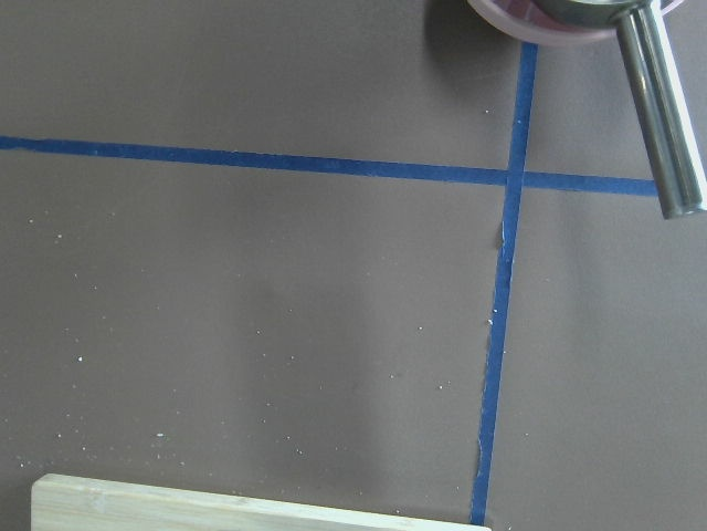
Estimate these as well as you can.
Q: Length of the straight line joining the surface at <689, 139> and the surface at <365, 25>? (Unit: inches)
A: approximately 8.2 in
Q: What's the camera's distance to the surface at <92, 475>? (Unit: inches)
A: approximately 15.1 in
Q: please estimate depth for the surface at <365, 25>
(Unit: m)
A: approximately 0.335 m
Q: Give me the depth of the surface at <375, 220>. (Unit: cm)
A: approximately 34.5 cm
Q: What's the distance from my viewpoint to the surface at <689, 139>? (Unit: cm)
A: approximately 21.6 cm
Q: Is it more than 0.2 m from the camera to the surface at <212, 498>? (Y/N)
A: Y
